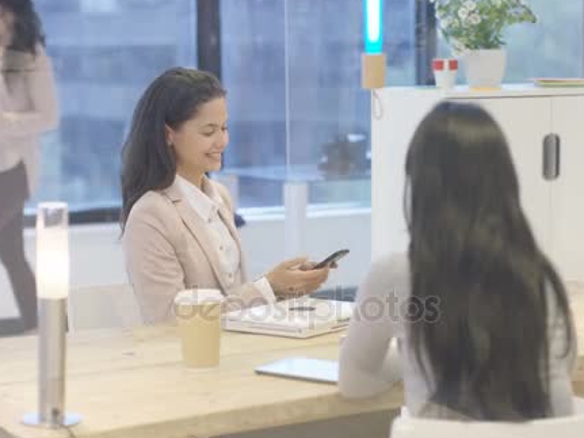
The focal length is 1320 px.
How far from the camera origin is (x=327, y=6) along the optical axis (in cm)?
603

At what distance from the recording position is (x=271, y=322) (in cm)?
298

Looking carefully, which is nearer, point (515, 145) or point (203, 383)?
point (203, 383)

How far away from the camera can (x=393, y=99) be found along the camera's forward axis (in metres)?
4.75

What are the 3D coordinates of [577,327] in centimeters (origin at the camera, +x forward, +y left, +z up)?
(299, -65, -25)

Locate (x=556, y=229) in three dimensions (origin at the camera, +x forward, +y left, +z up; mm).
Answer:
(4717, -944, -39)

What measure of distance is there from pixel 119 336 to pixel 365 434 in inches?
23.2

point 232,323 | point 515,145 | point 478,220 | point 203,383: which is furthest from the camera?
point 515,145

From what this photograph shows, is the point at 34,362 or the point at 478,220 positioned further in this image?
the point at 34,362

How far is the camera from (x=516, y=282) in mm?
2142

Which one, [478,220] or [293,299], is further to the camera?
[293,299]

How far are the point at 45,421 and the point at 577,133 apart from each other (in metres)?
2.94

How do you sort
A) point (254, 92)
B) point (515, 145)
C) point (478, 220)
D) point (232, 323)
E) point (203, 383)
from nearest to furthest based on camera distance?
point (478, 220), point (203, 383), point (232, 323), point (515, 145), point (254, 92)

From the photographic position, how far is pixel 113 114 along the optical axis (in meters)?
5.63

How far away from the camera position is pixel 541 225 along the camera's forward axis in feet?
15.4

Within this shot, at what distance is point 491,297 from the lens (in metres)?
2.14

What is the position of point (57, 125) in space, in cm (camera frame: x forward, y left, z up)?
(551, 97, 39)

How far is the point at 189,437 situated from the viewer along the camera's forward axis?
90.1 inches

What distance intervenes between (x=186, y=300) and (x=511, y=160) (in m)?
0.79

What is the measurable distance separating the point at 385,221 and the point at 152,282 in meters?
1.73

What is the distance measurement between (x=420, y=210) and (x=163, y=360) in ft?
2.60

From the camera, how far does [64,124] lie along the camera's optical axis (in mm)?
5527

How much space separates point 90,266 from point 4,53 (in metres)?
0.99
